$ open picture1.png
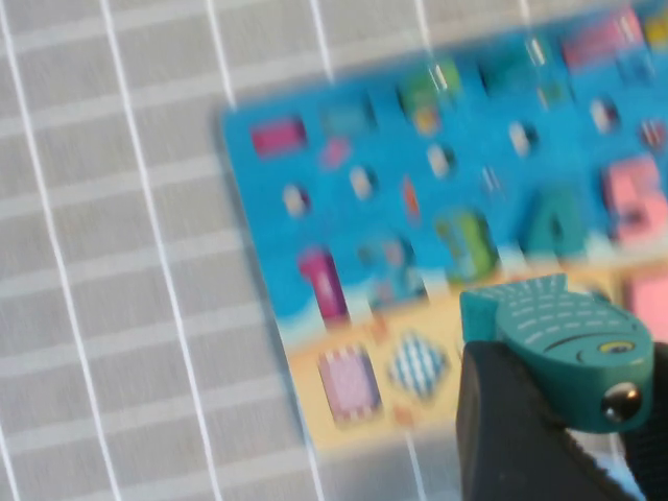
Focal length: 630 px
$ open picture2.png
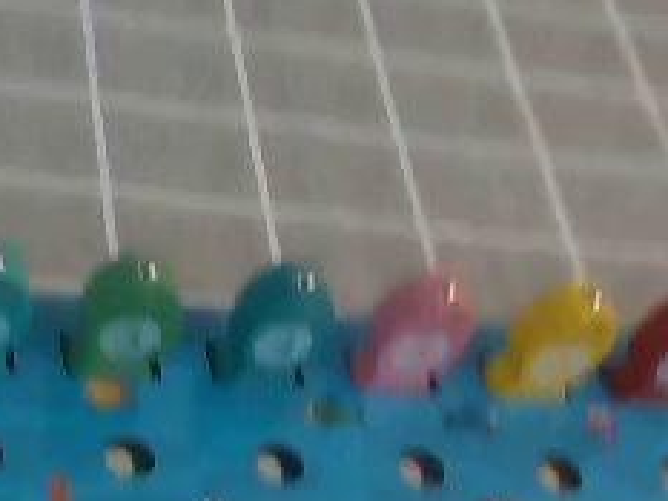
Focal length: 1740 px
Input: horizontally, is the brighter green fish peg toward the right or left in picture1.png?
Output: right
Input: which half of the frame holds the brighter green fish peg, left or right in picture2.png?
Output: left
